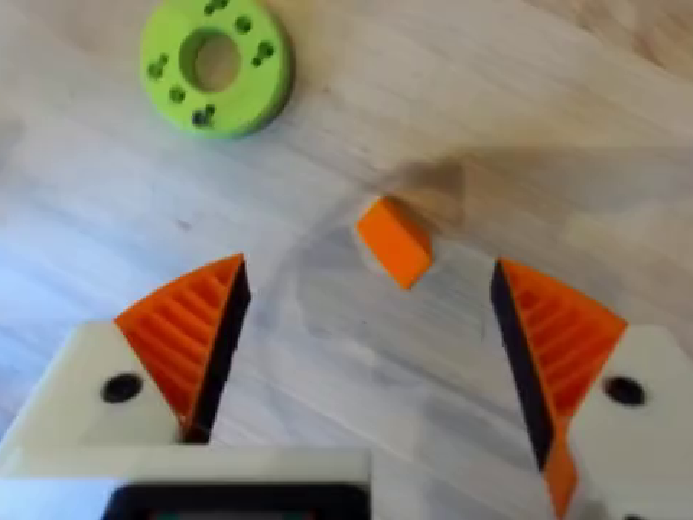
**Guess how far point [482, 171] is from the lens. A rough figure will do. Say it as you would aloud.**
three hundred sixteen millimetres

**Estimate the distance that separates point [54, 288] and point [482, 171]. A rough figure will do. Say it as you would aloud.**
two hundred ninety-five millimetres

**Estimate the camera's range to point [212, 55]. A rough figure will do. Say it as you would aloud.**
three hundred twenty-five millimetres

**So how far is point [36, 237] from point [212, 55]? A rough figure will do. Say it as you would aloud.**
one hundred seventy-three millimetres

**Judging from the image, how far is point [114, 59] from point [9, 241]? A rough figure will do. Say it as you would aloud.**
one hundred forty-four millimetres

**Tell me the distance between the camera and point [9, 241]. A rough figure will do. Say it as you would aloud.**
three hundred sixty-five millimetres

